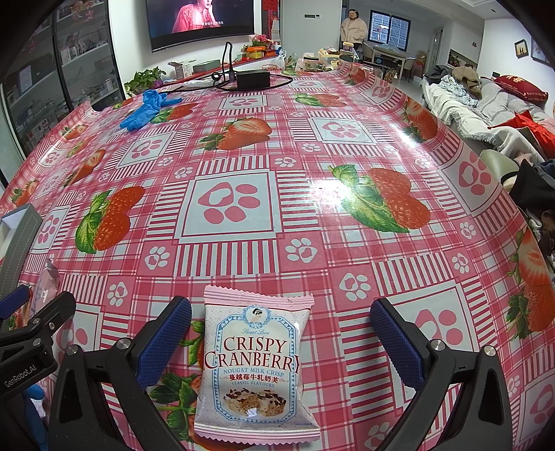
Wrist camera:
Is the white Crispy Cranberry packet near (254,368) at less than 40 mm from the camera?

no

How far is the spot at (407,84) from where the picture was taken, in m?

2.884 m

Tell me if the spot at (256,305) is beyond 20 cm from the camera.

no

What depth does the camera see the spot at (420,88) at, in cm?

284.3 cm

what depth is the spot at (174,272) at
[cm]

12.0 cm

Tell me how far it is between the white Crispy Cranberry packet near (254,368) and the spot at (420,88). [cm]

502.7 cm

